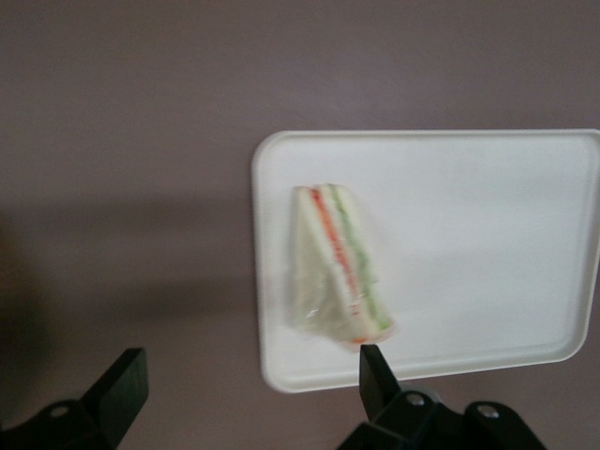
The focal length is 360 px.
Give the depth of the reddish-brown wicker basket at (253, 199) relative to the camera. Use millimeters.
Not in view
